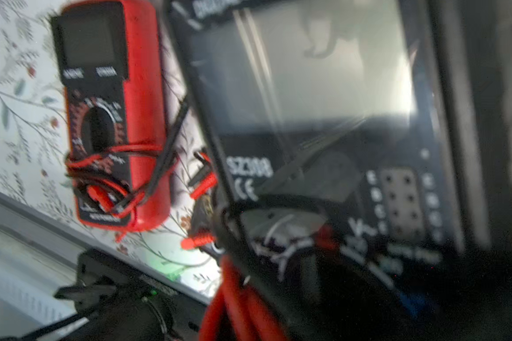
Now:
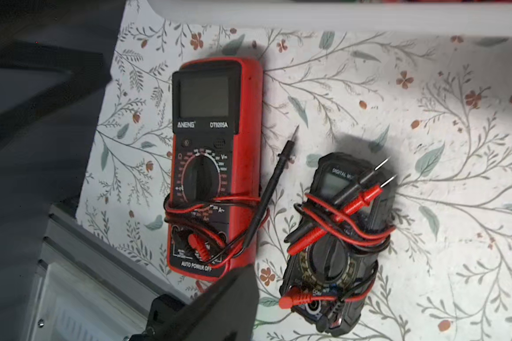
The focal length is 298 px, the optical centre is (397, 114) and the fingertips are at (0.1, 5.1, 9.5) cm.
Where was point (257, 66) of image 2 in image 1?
[146, 6]
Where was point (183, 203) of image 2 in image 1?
[82, 156]
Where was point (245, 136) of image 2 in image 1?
[139, 83]
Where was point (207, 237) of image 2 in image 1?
[108, 188]
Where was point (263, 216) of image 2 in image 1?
[167, 163]
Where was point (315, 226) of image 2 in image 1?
[210, 170]
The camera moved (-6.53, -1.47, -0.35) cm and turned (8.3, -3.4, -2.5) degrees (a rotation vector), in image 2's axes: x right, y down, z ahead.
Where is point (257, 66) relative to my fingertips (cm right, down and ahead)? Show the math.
Match in image 1: (146, 6)
Lens distortion: small
Corrected for the turn = (146, 6) rotated by (-8.3, 3.4, 2.5) degrees = (188, 47)
Parallax in x = 188 - 257 = -69 px
Pixels from centre = 188 - 397 = -209 px
Depth = (focal length * move right - pixels from centre * move ahead) / parallax = (298 * (-6.53) - (-209) * (-0.35)) / (-69) = (-1945.94 - 73.15) / (-69) = -2019.09 / (-69) = 29.3 cm
Right of the camera: about -13.8 cm
Down from the camera: about -4.4 cm
From the fingertips = (right, down, depth) - fingertips = (-13.8, -4.4, 29.3) - (0.1, 5.1, 9.5) = (-13.9, -9.5, 19.8) cm
Would the fingertips close on that exact spot? no
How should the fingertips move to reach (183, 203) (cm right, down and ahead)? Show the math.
Match in image 1: (82, 156)
Lens distortion: small
Corrected for the turn = (82, 156) rotated by (-8.3, 3.4, 2.5) degrees = (107, 184)
Parallax in x = 107 - 183 = -76 px
Pixels from centre = 107 - 397 = -290 px
Depth = (focal length * move right - pixels from centre * move ahead) / parallax = (298 * (-6.53) - (-290) * (-0.35)) / (-76) = (-1945.94 - 101.5) / (-76) = -2047.44 / (-76) = 26.9 cm
Right of the camera: about -19.3 cm
Down from the camera: about 7.5 cm
From the fingertips = (right, down, depth) - fingertips = (-19.3, 7.5, 26.9) - (0.1, 5.1, 9.5) = (-19.4, 2.4, 17.4) cm
Would the fingertips close on that exact spot? no
